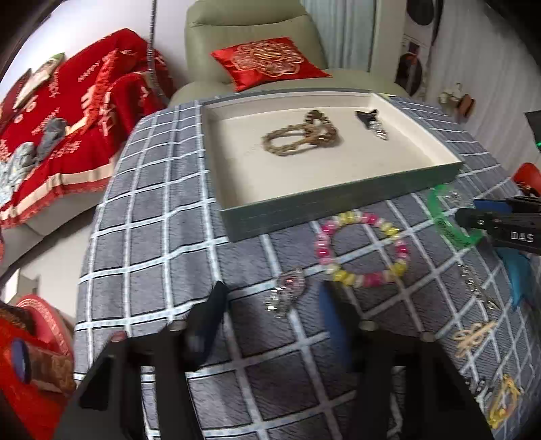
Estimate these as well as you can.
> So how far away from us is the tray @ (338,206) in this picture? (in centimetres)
About 15.1 centimetres.
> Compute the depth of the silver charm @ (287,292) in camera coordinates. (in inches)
Estimated at 4.9 inches.
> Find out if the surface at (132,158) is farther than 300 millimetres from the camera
No
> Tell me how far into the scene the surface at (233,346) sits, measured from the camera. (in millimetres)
About 107 millimetres.
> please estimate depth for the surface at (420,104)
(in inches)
About 15.1 inches.
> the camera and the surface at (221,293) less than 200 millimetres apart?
Yes
